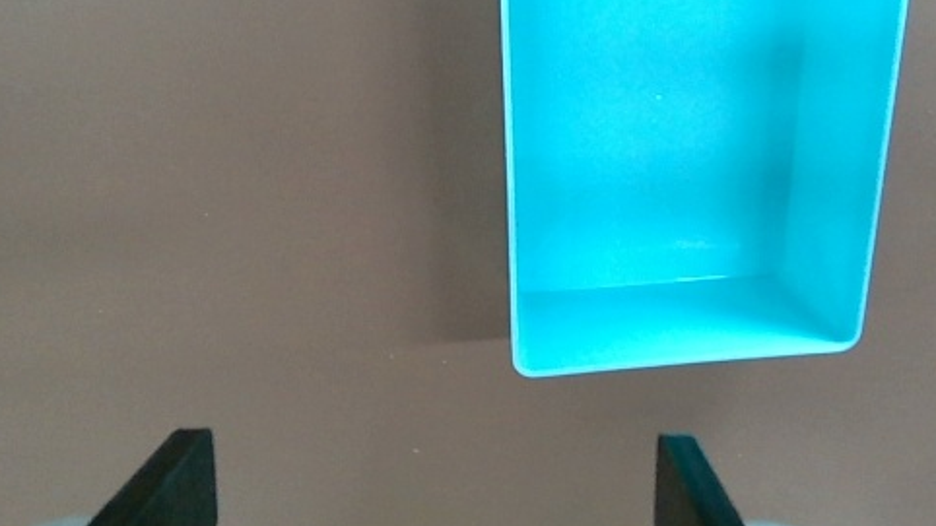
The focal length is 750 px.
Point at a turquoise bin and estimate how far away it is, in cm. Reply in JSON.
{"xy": [705, 4], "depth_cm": 53.4}
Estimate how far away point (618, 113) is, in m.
0.555
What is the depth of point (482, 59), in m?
0.533
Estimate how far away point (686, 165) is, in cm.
57.2
